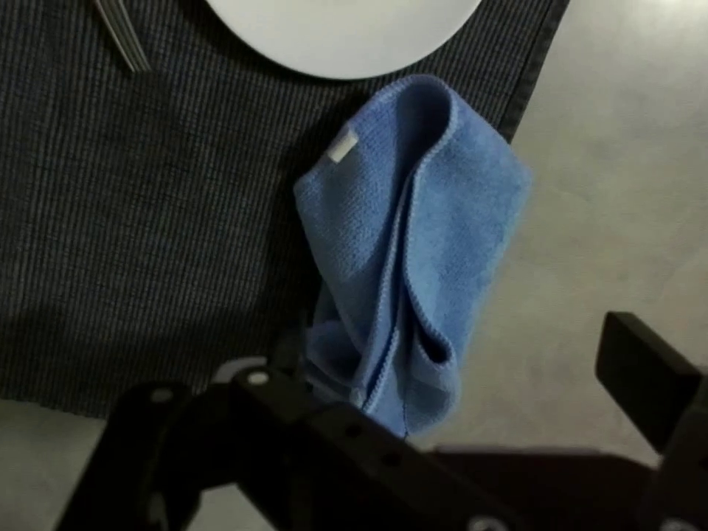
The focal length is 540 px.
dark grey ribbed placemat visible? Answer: yes
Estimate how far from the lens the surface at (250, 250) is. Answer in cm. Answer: about 26.5 cm
